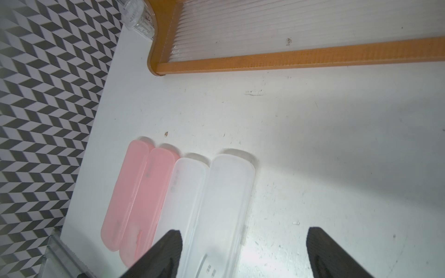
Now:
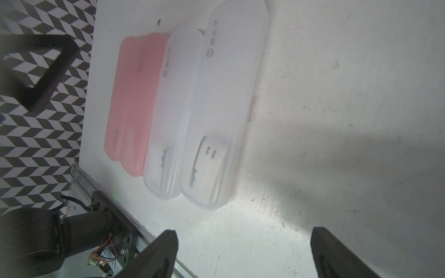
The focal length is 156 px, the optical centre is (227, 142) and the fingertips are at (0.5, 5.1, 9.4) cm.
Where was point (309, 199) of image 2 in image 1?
out of view
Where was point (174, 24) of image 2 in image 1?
[180, 141]
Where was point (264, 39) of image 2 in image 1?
[251, 185]
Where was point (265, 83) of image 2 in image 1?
[252, 218]
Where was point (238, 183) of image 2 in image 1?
out of view
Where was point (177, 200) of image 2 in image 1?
out of view
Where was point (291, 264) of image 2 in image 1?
out of view
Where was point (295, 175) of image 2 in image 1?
out of view
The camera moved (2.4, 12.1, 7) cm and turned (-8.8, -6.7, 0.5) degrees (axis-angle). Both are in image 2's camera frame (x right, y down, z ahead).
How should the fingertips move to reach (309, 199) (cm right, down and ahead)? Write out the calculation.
Same point in image 1: out of view, so can't triangulate
Estimated depth ≈ 13.1 cm
Right of the camera ≈ 6.8 cm
Down from the camera ≈ 4.4 cm
Offset = (right, down, depth) - fingertips = (6.8, 4.4, 13.1) - (0.5, 5.1, 9.4) = (6.3, -0.7, 3.7) cm
Between the fingers? no
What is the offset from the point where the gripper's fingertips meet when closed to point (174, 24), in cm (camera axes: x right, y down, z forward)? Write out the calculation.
Same point in image 1: (180, 141)
Lens distortion: small
With the camera's turn undone = (180, 141) rotated by (8.8, 6.7, -0.5) degrees = (199, 117)
Disparity in y = 117 - 24 = 93 px
Pixels from centre = 117 - 142 = -25 px
Depth = (focal length · move down - pixels from centre · move ahead) / disparity = (156 · 12.1 - (-25) · 7) / 93 = (1887.6 - (-175)) / 93 = 2062.6 / 93 = 22.2 cm
Right of the camera ≈ -7.7 cm
Down from the camera ≈ -15.8 cm
Offset = (right, down, depth) - fingertips = (-7.7, -15.8, 22.2) - (0.5, 5.1, 9.4) = (-8.2, -20.9, 12.8) cm
Between the fingers? no
